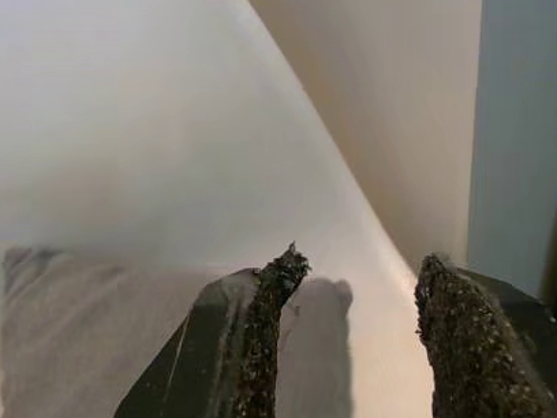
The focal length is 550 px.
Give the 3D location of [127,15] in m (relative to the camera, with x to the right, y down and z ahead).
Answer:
(-0.102, -0.131, 0.387)

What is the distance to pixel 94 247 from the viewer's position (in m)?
0.430

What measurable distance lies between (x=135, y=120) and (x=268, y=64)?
10.5cm

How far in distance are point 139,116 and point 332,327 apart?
0.710ft

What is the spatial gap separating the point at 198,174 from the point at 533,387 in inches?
15.28

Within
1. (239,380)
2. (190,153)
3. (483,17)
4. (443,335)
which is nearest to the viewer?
(239,380)

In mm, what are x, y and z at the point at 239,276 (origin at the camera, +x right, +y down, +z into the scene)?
(-7, 11, 94)

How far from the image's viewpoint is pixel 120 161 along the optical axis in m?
0.417

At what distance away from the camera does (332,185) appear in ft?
1.513

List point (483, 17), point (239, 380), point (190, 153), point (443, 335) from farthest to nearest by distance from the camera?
point (190, 153)
point (483, 17)
point (443, 335)
point (239, 380)

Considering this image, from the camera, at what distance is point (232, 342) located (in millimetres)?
74

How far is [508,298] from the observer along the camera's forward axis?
0.256ft

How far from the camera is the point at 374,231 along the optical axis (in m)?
0.479

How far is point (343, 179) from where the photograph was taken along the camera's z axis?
46.0 cm

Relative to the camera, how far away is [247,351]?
7.4cm

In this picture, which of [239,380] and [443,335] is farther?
[443,335]

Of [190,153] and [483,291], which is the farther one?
[190,153]

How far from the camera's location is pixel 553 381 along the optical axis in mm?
64

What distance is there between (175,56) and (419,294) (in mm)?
337

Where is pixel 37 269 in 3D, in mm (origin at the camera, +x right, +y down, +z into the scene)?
(-179, 45, 416)

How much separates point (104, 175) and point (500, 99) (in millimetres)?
288

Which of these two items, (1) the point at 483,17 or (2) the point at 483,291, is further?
(1) the point at 483,17

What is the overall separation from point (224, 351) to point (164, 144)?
36.4cm
